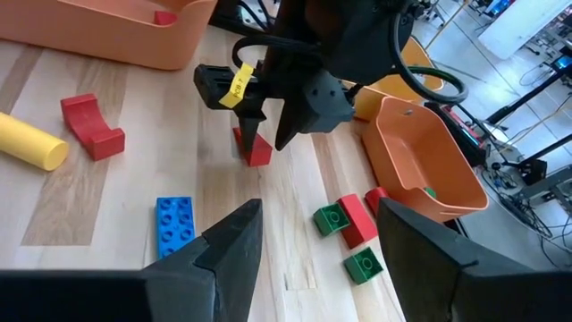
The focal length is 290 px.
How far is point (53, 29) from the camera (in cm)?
31.4
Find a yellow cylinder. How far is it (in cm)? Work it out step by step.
Pixel: (27, 142)
Edge pixels: (21, 159), (36, 128)
Size in the image = sqrt((36 - 21)**2 + (159 - 128)**2) = 34 px
Real size ~ 2.9 cm
Depth = focal length * real size / size in the image = 290 * 2.9 / 34 = 24.7 cm
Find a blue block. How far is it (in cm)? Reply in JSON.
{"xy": [173, 208], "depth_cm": 27.6}
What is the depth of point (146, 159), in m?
0.31
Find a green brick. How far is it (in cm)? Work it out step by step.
Pixel: (362, 265)
Edge pixels: (356, 254), (370, 278)
Size in the image = sqrt((370 - 356)**2 + (278 - 254)**2) = 28 px
Real size ~ 3.2 cm
Depth = focal length * real size / size in the image = 290 * 3.2 / 28 = 33.1 cm
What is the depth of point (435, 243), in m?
0.07
